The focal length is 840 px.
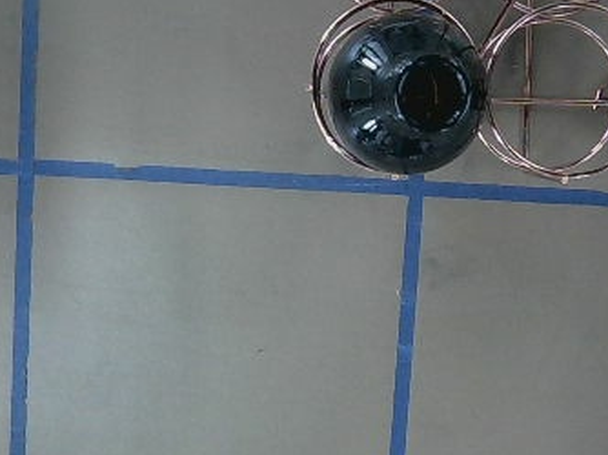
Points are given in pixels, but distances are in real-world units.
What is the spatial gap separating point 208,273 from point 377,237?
0.109 meters

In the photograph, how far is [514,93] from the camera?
51.0 cm

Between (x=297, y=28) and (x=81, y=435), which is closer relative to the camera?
(x=297, y=28)

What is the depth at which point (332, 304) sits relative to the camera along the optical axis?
0.534 meters

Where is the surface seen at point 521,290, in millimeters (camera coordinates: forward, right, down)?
(525, 138, 40)

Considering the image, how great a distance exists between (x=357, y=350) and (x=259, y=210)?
109 millimetres

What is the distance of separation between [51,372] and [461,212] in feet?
0.915

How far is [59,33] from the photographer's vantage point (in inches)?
20.81

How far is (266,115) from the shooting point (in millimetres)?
525

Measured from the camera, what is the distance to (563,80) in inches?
19.98

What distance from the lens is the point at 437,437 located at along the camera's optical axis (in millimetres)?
537

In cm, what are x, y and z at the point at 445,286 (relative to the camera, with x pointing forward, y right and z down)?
(52.8, 8.9, 3.8)

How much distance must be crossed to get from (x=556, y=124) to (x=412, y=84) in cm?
27.0

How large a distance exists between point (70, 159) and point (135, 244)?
0.066 m

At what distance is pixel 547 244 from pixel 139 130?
0.868 feet

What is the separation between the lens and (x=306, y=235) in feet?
1.741

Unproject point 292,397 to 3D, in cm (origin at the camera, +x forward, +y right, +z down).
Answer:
(54.1, -0.7, 10.9)

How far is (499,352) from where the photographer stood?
1.737 feet

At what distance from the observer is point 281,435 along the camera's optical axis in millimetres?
544
